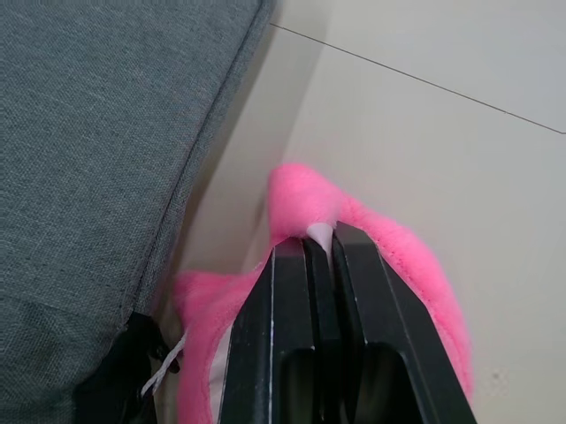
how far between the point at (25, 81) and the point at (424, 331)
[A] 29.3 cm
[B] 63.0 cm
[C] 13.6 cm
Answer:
[C]
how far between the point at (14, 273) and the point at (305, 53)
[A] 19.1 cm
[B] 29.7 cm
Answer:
[A]
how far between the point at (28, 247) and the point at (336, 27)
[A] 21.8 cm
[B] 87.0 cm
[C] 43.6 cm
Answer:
[A]
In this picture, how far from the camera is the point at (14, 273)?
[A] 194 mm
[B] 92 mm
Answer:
[B]
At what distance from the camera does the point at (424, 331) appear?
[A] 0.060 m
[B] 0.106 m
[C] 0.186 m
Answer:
[A]
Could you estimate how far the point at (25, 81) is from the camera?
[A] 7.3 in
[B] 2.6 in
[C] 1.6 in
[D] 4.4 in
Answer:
[D]
